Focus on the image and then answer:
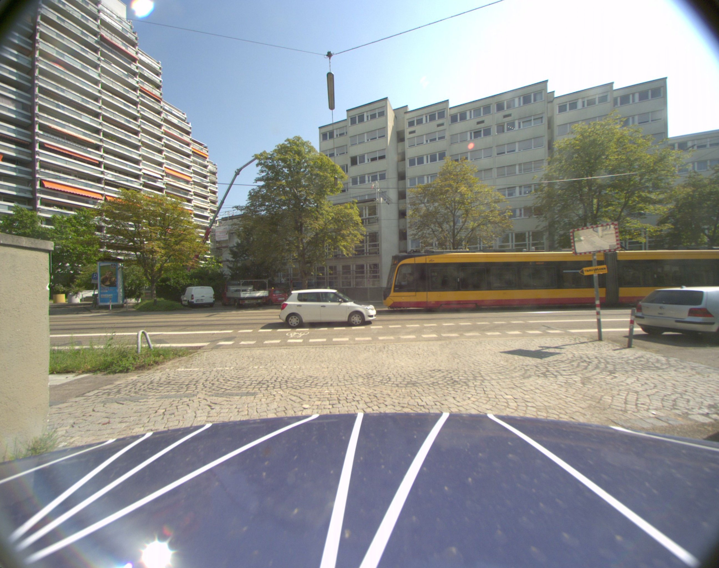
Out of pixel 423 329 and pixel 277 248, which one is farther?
pixel 277 248

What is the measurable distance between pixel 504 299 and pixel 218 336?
46.4 ft

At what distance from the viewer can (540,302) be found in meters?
14.2

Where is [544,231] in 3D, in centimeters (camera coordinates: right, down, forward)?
(1967, -594, 2704)

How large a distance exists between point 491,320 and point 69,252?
50.6m

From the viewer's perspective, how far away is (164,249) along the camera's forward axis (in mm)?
23058

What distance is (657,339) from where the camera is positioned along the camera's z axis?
7.42 m

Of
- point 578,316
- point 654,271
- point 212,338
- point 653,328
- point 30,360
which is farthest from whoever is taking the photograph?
point 654,271

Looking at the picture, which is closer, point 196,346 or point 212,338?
point 196,346

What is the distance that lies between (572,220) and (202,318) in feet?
113

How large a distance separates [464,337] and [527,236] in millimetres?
29484

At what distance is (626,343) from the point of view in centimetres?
709

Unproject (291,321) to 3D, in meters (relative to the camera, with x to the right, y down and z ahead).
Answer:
(-2.72, 1.36, 9.85)

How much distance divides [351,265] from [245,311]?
15.6 metres

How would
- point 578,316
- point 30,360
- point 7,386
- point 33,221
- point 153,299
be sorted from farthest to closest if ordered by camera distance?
1. point 33,221
2. point 153,299
3. point 578,316
4. point 30,360
5. point 7,386

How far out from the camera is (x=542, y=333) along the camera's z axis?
8.69m

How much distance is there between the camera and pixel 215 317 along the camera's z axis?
14.6 metres

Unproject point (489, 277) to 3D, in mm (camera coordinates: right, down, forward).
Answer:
(8364, -589, 16397)

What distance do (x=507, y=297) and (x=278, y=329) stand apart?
12.2 meters

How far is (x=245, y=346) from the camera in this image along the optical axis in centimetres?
793

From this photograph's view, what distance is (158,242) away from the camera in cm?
2065

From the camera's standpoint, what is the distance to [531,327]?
9.74 metres

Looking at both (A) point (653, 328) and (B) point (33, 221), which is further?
(B) point (33, 221)
